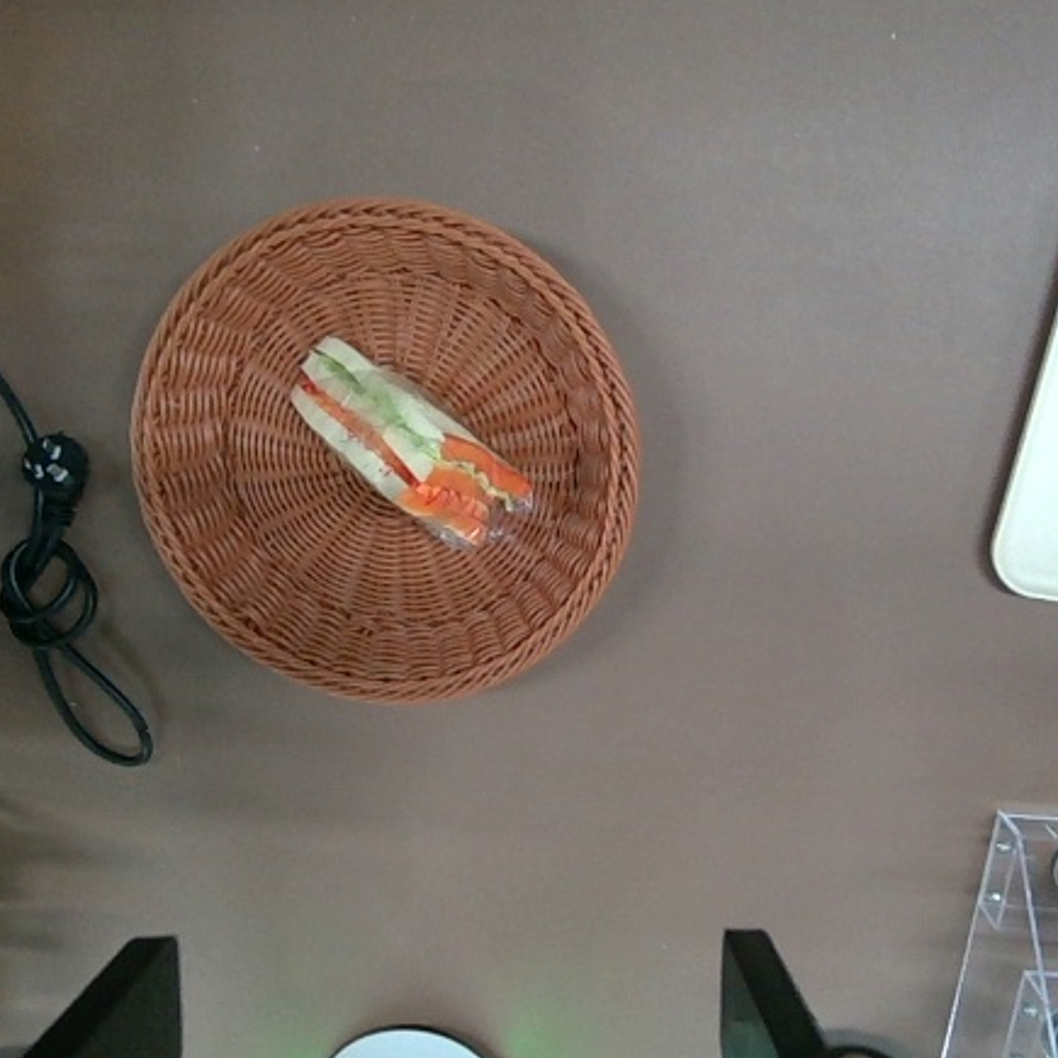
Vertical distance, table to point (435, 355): 1.9 cm
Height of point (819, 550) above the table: 0.0 cm
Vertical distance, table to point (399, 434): 11.8 cm
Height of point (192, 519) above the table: 4.5 cm
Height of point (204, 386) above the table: 3.0 cm
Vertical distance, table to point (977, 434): 0.0 cm
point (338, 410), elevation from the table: 7.4 cm
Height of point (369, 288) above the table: 1.6 cm
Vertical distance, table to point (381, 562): 1.9 cm
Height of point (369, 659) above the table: 4.1 cm
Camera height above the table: 59.8 cm
